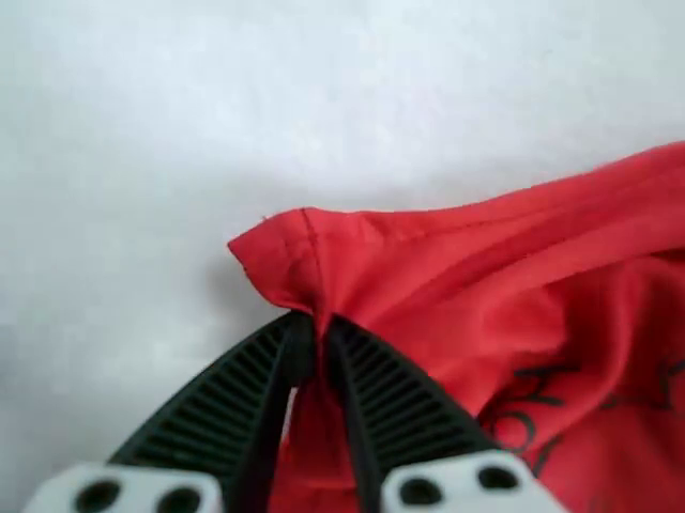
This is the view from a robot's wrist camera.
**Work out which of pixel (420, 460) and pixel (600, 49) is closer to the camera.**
pixel (420, 460)

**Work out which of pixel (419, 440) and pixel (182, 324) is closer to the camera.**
pixel (419, 440)

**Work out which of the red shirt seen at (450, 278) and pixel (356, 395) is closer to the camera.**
pixel (356, 395)

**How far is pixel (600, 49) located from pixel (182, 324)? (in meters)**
0.146 meters

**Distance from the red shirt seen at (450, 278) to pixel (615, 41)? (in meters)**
0.078 meters

